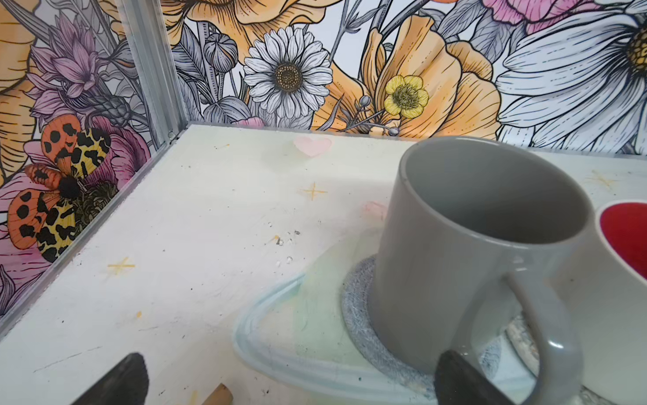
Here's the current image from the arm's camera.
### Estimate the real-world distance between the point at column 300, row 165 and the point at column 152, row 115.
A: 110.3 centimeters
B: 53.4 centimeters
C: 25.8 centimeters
C

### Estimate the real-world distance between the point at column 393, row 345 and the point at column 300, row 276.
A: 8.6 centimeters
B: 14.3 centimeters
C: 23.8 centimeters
A

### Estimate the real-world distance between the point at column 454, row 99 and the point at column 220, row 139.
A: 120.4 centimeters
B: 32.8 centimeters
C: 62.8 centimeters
B

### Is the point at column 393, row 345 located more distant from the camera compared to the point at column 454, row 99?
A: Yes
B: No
B

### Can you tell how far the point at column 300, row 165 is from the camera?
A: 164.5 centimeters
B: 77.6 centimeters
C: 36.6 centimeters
C

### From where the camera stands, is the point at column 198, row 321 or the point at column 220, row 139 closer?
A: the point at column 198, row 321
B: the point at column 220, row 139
A

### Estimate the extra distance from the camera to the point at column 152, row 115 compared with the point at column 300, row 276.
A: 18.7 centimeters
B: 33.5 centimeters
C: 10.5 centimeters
A

